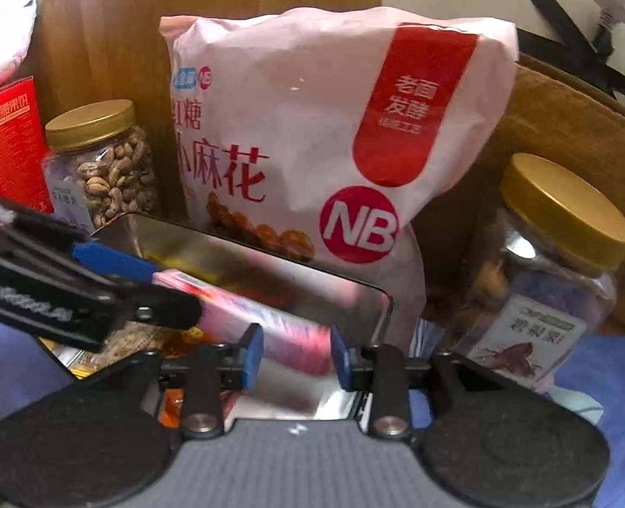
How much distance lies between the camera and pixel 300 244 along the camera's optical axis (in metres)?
0.183

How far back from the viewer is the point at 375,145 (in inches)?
6.03

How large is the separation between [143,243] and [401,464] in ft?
0.770

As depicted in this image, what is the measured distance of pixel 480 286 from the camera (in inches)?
6.38

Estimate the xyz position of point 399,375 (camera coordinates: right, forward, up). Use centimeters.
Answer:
(2.3, 7.8, -3.2)

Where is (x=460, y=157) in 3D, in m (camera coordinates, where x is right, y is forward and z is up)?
(0.076, 0.146, 0.049)

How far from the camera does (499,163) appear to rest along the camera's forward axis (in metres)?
0.180

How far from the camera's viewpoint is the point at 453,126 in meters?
0.142

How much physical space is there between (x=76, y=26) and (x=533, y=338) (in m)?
0.476

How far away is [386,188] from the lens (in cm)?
15.6

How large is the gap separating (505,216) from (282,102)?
134mm

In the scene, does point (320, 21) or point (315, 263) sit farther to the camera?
point (315, 263)

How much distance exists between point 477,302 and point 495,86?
11.8 cm

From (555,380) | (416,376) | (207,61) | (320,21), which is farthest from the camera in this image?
(555,380)

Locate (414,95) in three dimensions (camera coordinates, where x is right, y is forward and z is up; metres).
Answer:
(0.052, 0.140, 0.079)

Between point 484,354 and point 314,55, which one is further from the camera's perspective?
point 484,354

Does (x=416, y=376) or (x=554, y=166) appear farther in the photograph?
(x=554, y=166)

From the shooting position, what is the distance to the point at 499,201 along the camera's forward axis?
0.520 ft

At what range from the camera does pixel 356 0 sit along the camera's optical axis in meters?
0.160

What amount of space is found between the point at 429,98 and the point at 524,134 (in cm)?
8.1

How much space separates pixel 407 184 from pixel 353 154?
0.031 meters

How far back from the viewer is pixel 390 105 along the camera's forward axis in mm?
145

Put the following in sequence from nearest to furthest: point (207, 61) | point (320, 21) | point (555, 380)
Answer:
point (320, 21) < point (207, 61) < point (555, 380)
